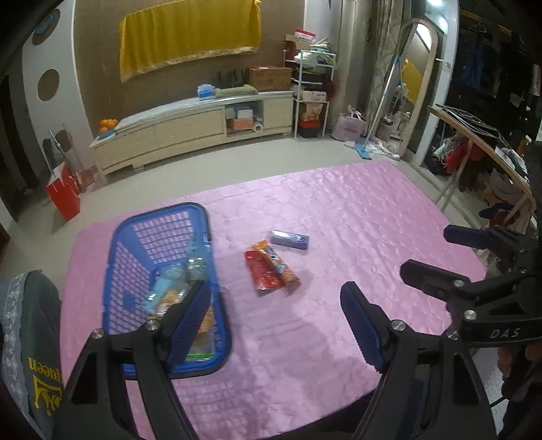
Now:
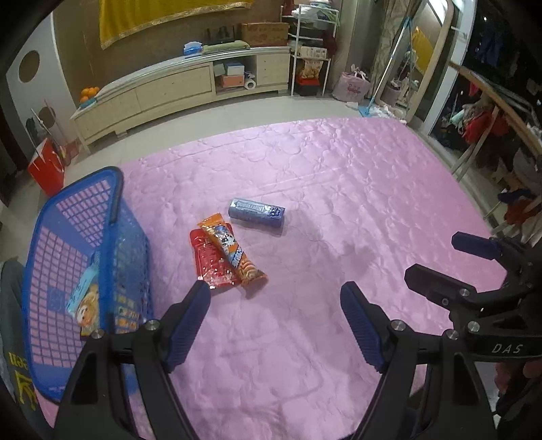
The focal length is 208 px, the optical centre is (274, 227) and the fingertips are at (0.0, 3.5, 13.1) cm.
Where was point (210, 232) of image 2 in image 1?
[262, 252]
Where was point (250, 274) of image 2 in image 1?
[291, 279]
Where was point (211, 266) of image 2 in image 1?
[262, 275]
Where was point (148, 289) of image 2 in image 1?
[215, 293]
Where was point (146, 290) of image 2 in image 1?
[213, 293]
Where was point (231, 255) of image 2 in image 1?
[278, 266]
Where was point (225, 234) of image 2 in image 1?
[272, 253]
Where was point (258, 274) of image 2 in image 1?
[295, 279]
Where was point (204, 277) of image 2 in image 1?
[257, 282]
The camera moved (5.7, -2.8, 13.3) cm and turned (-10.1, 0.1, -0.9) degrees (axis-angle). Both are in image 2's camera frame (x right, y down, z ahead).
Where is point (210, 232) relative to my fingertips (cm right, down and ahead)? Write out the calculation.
Same point in image 1: (262, 252)
Lens distortion: small
Corrected for the turn = (262, 252) rotated by (10.1, -0.1, 0.9) degrees = (262, 215)
Shift in x = 262 - 210 = 52 px
Pixels from centre = 262 - 274 = -12 px
Depth = (focal length · move right - pixels from centre · move ahead) / shift = (208 · 5.7 - (-12) · 13.3) / 52 = (1185.6 - (-159.6)) / 52 = 1345.2 / 52 = 25.9 cm
Right of the camera ≈ -8.2 cm
Down from the camera ≈ 0.7 cm
Offset = (right, down, depth) - fingertips = (-8.2, 0.7, 25.9) - (0.0, 3.5, 13.1) = (-8.2, -2.8, 12.8) cm
Between the fingers? no
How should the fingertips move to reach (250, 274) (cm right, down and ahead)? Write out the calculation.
Same point in image 1: (291, 279)
Lens distortion: small
Corrected for the turn = (291, 279) rotated by (10.1, -0.1, 0.9) degrees = (290, 242)
Shift in x = 290 - 250 = 40 px
Pixels from centre = 290 - 274 = 16 px
Depth = (focal length · move right - pixels from centre · move ahead) / shift = (208 · 5.7 - 16 · 13.3) / 40 = (1185.6 - 212.8) / 40 = 972.8 / 40 = 24.3 cm
Right of the camera ≈ -2.8 cm
Down from the camera ≈ 5.7 cm
Offset = (right, down, depth) - fingertips = (-2.8, 5.7, 24.3) - (0.0, 3.5, 13.1) = (-2.8, 2.2, 11.2) cm
Between the fingers? no
